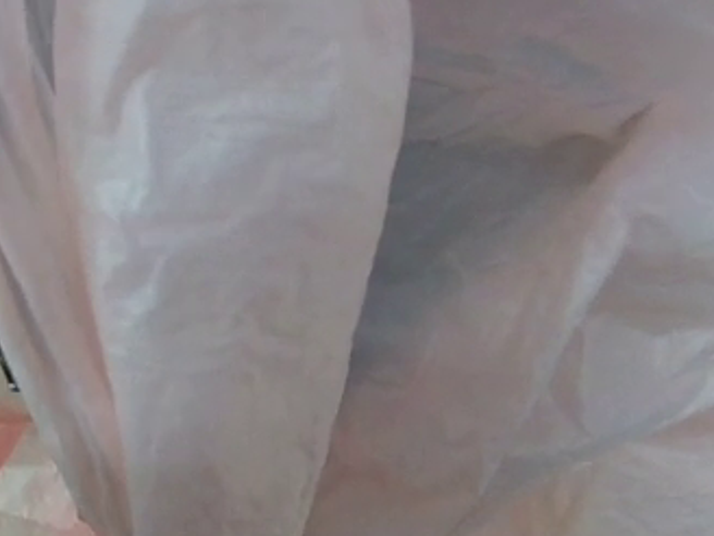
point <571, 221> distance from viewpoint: 14.0 cm
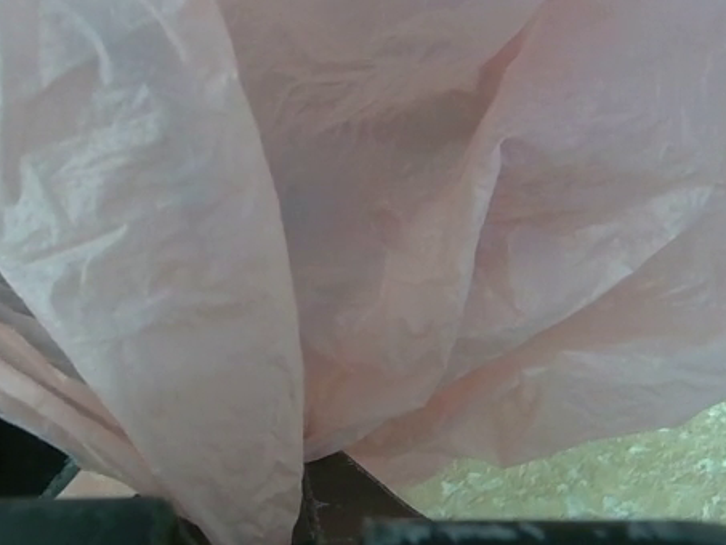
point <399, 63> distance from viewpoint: 15.7 cm
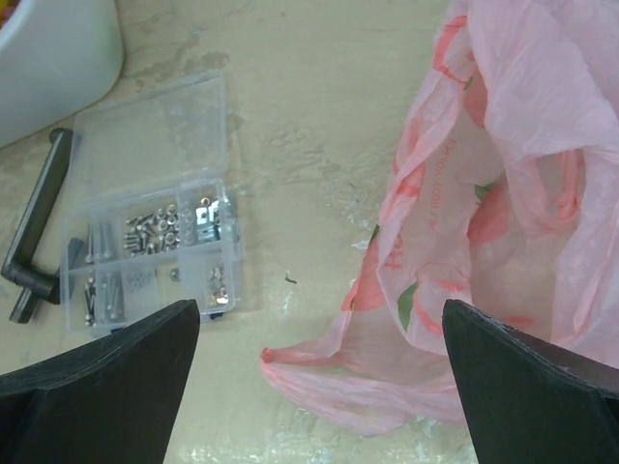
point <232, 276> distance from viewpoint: 42.9 cm
